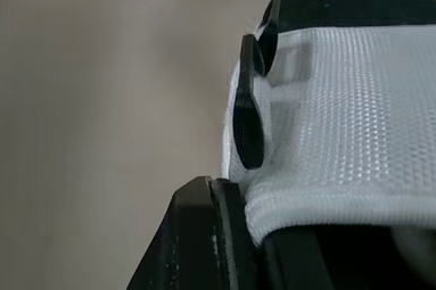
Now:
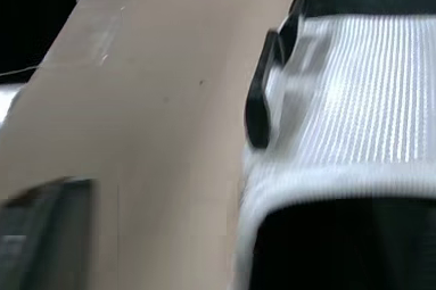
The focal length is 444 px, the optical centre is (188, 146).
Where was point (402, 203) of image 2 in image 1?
on the gripper
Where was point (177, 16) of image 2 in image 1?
[55, 13]
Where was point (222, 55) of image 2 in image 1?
[103, 44]
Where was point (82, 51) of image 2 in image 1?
out of view
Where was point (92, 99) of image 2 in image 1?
out of view
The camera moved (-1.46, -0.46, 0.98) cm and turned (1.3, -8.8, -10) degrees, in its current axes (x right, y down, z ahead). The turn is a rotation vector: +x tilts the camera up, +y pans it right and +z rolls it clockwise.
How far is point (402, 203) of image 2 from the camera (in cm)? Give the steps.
Match in image 1: it moves with the camera, so can't triangulate
Depth: about 8.3 cm
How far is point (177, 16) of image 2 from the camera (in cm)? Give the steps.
Match in image 1: (55, 13)
Lens distortion: small
With the camera's turn undone = (55, 13) rotated by (-1.3, 8.8, 10) degrees = (150, 13)
Parallax in x = 150 - 177 = -27 px
Pixels from centre = 150 - 188 = -38 px
Depth = (focal length * move right - pixels from centre * move ahead) / parallax = (444 * (-1.46) - (-38) * 0.98) / (-27) = (-648.24 - (-37.24)) / (-27) = -611 / (-27) = 22.6 cm
